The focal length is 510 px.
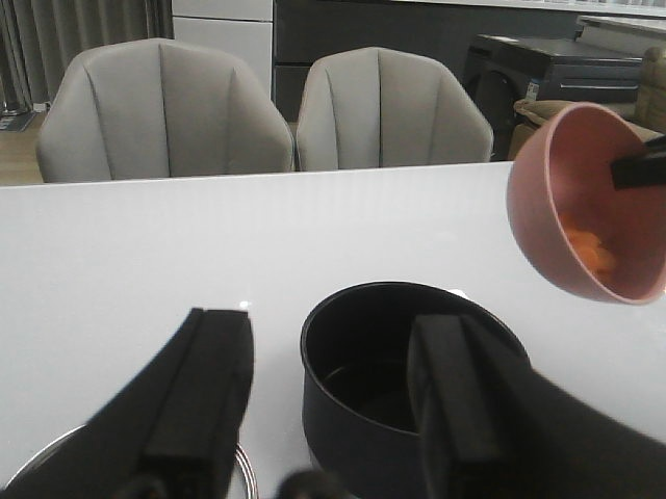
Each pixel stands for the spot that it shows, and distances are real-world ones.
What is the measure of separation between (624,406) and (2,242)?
70.9cm

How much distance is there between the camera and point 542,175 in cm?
29.7

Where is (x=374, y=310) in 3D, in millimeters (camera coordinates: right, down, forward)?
(36, 76, 462)

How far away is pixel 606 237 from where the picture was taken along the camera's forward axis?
0.369 m

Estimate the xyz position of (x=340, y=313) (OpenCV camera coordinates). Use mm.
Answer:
(6, 75, 441)

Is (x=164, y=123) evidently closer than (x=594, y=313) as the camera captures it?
No

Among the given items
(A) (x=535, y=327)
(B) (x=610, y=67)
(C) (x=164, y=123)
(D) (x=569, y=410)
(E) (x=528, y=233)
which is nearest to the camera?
(D) (x=569, y=410)

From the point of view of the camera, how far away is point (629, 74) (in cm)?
206.0

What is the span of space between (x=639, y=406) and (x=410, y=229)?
14.48 inches

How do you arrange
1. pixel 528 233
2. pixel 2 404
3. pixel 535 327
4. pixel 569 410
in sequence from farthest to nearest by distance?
pixel 535 327 → pixel 2 404 → pixel 528 233 → pixel 569 410

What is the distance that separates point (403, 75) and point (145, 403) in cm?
123.4

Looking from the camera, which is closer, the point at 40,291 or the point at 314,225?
the point at 40,291

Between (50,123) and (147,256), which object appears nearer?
(147,256)

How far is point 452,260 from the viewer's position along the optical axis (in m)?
0.678

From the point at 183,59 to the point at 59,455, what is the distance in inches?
44.44

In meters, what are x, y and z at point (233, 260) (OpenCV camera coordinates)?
(-0.126, 0.043, 0.642)

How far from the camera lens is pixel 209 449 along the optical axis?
7.1 cm

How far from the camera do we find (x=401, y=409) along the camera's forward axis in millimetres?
436

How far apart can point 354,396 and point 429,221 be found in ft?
1.271

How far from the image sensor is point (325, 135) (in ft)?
3.777

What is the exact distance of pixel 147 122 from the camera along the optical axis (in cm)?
108.0

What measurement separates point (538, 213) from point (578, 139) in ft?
0.320

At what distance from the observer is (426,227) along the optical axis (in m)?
0.759
